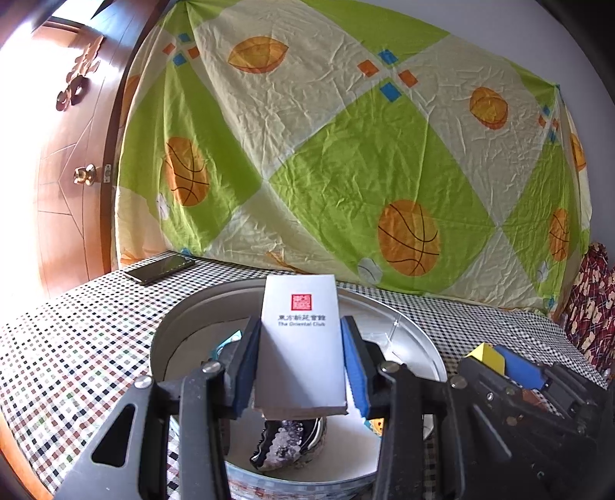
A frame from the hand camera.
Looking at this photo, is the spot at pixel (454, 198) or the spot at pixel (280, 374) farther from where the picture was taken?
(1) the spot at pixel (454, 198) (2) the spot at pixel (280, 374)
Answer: (1) the spot at pixel (454, 198)
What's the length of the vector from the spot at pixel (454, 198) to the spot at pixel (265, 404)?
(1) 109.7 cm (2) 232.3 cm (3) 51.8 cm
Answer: (3) 51.8 cm
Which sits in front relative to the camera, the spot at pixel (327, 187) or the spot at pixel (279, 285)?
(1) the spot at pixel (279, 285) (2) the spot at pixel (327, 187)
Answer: (1) the spot at pixel (279, 285)
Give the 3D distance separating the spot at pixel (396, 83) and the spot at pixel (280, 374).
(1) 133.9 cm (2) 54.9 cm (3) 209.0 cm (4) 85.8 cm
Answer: (2) 54.9 cm
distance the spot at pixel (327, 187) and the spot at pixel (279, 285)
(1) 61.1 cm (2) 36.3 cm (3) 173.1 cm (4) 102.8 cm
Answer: (2) 36.3 cm
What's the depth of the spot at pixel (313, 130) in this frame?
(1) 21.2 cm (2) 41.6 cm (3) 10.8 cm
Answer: (2) 41.6 cm
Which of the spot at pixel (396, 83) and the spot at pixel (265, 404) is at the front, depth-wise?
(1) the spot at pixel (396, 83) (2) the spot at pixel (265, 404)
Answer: (2) the spot at pixel (265, 404)
